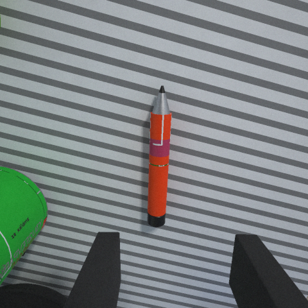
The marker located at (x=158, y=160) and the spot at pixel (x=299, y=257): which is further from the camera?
The spot at pixel (x=299, y=257) is deeper.
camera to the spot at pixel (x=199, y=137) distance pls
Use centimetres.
The spot at pixel (x=199, y=137) sits about 17.7 cm away.
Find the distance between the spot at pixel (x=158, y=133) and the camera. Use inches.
6.3 in, roughly.
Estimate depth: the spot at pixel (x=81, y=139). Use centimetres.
It's about 17.9 cm away.
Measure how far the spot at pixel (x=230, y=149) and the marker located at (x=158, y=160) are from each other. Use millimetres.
58 mm or so.
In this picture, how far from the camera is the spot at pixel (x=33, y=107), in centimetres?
Around 17.1 cm.
